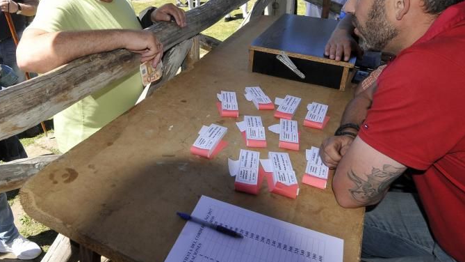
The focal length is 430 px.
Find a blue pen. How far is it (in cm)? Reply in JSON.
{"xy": [209, 225], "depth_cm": 94.1}
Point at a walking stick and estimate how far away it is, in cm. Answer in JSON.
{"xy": [16, 42], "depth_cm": 278.6}
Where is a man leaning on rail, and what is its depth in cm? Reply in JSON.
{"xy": [93, 24], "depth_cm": 154.6}
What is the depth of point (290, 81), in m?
1.550
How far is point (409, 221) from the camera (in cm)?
131.8
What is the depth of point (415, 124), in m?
0.956
